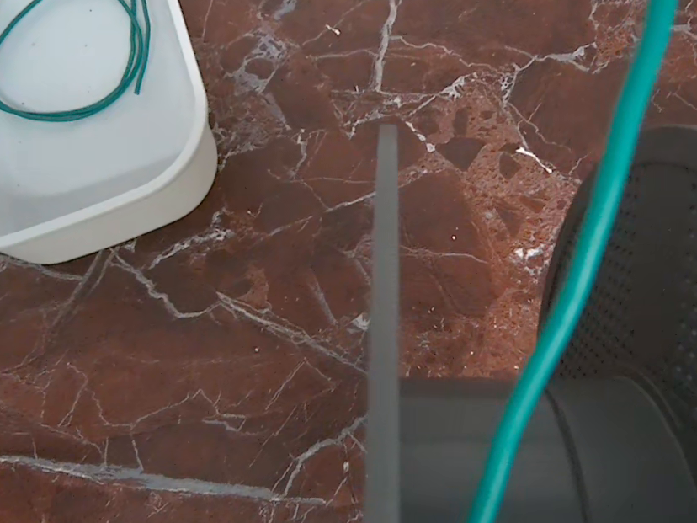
I need to know which of point (2,4) and point (335,381) is farther from the camera. point (2,4)
What is the depth value of point (4,29)? No need to be exact. Say it as you would aloud. seventeen inches
Could you figure out which of point (693,184) and point (252,502) is farther away? point (252,502)
Distance of point (220,394) from the lens? No need to be exact. Say it as you would aloud. fourteen inches
